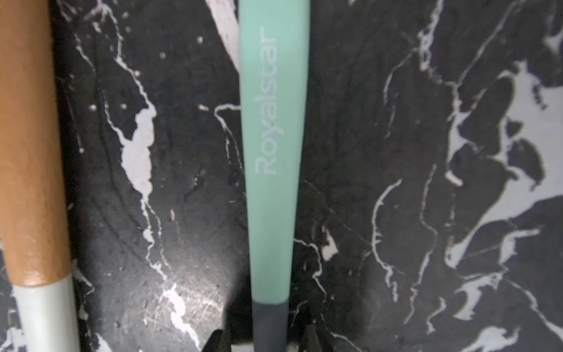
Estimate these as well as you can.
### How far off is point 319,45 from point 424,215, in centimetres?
About 5.8 centimetres

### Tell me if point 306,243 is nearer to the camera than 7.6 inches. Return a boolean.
True

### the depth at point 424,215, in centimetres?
About 8.2 centimetres

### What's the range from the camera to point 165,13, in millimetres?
About 76 millimetres

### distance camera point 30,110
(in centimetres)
About 7.1 centimetres

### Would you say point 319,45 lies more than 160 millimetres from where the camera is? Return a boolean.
False

